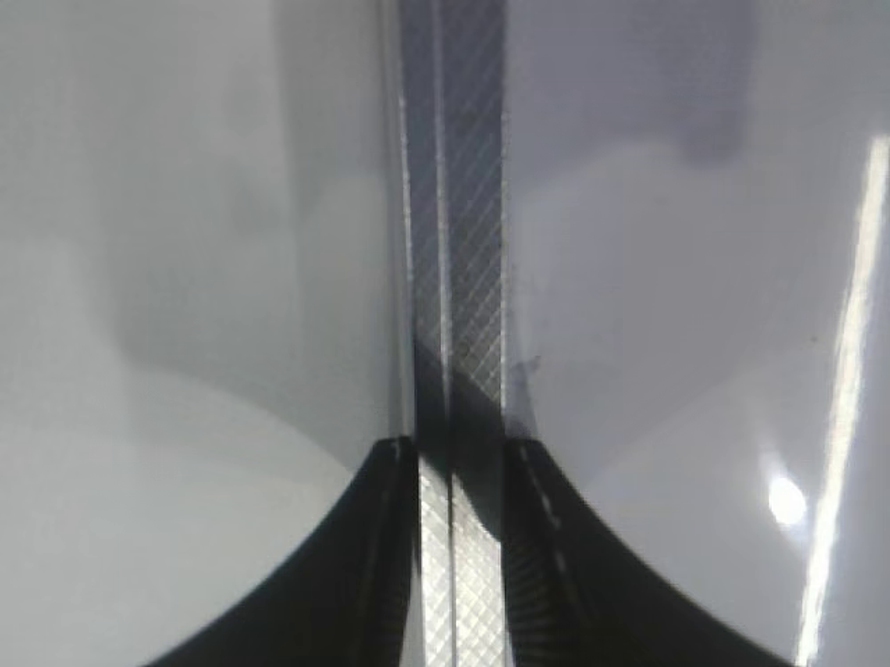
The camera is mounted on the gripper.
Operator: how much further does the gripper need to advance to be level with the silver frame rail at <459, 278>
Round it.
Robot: That'd be 0.01m.
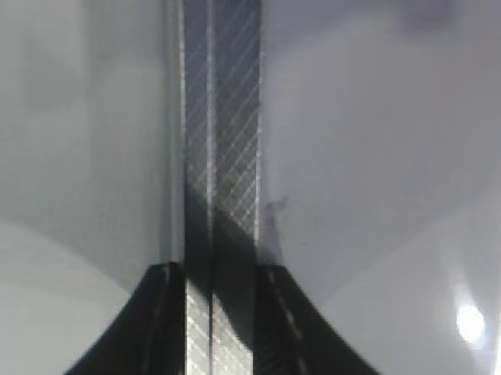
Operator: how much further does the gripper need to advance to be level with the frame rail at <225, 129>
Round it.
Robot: That'd be 0.01m.
